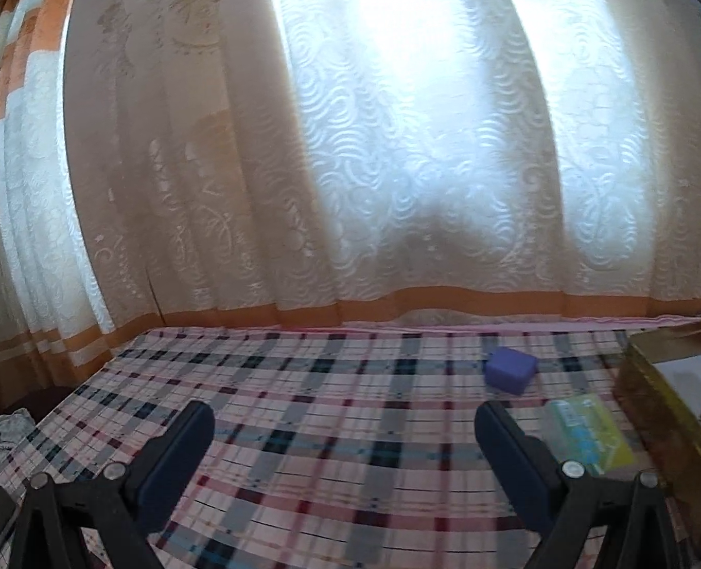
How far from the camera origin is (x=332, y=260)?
0.350m

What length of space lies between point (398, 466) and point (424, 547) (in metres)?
0.064

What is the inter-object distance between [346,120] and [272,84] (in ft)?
0.294

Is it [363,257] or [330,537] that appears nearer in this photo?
[330,537]

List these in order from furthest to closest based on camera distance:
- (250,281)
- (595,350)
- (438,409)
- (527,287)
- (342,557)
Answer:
(250,281) > (527,287) > (595,350) > (438,409) > (342,557)

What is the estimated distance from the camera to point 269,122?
292 mm

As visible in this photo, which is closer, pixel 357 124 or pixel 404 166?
pixel 357 124

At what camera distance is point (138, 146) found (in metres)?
0.343

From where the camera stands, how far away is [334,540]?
5.19 inches

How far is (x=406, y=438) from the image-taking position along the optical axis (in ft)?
0.671

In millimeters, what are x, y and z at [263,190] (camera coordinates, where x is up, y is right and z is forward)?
(105, -95, 329)

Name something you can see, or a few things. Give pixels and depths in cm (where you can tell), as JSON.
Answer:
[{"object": "lace curtain", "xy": [404, 168]}, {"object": "plaid cloth", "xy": [327, 476], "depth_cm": 17.8}, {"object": "purple block", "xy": [509, 371], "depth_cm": 22.8}, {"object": "green-yellow card", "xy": [586, 433], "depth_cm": 14.0}]

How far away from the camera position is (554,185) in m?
0.262

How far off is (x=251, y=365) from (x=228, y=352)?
54 millimetres

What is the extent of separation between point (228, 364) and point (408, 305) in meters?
0.225

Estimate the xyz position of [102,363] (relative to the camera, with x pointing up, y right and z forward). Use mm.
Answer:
(-156, -533, 506)

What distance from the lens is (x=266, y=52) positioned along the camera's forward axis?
25.8 centimetres

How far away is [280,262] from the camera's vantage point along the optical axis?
1.215ft
